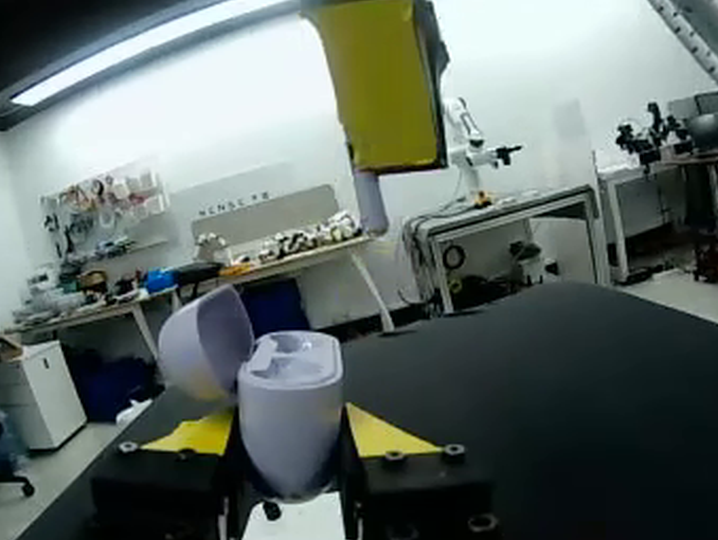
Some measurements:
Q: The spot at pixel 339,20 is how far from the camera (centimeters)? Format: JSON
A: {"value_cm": 8}
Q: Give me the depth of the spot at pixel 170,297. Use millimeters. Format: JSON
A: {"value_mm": 2668}
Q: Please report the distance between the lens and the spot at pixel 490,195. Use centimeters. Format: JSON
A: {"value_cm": 269}
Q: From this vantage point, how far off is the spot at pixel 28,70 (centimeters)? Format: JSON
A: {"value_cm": 248}
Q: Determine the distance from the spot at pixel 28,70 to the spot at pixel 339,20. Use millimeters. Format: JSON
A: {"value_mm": 3756}
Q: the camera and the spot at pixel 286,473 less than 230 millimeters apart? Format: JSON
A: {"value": true}
